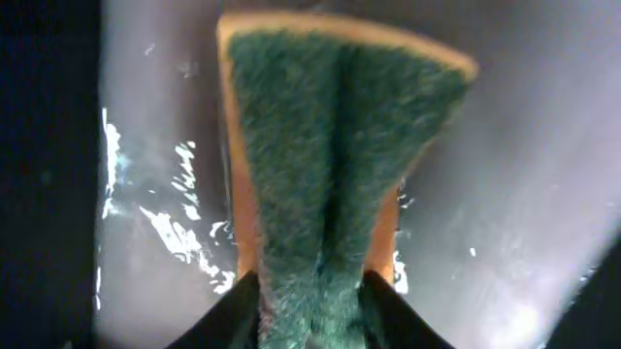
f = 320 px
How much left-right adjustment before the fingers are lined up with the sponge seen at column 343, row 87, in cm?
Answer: right 0.9
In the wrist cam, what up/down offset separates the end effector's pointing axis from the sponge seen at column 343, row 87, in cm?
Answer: up 5.6
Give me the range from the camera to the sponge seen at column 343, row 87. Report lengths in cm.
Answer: 8.3
